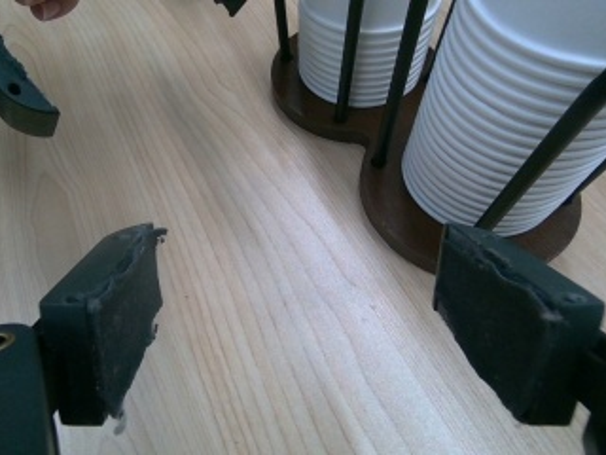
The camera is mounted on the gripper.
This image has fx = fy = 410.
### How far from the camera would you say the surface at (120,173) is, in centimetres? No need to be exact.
24 cm

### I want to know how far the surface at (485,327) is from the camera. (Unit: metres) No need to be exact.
0.08 m

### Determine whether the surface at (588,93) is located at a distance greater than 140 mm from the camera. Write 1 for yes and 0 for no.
0

